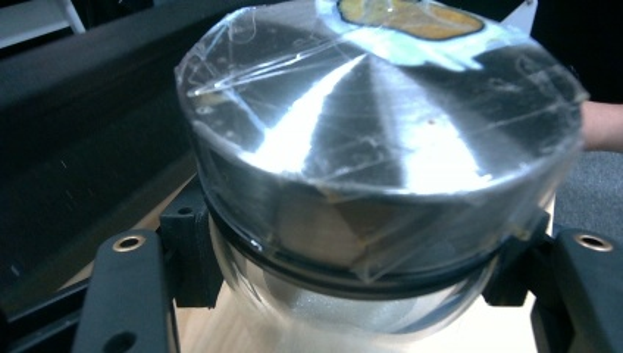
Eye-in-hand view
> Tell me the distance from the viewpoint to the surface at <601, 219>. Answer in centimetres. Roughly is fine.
118 centimetres
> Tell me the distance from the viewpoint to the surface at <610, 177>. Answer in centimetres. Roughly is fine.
134 centimetres
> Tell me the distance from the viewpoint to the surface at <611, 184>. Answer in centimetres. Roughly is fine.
131 centimetres
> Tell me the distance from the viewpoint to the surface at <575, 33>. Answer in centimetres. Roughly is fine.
39 centimetres
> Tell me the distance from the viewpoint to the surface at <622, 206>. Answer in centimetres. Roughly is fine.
122 centimetres
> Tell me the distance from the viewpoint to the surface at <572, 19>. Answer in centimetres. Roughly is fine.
39 centimetres
